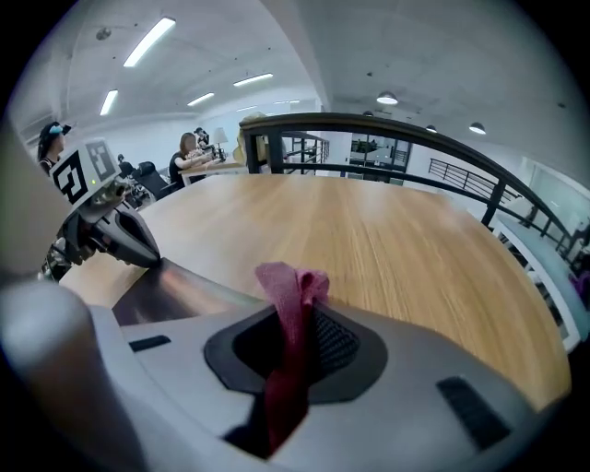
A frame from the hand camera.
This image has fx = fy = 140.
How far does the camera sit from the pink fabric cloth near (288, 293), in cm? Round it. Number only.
9
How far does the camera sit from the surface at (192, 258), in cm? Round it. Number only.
17
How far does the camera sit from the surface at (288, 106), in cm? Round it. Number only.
352
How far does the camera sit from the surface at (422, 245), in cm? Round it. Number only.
18
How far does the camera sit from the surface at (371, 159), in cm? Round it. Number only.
491
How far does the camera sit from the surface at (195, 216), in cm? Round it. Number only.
28
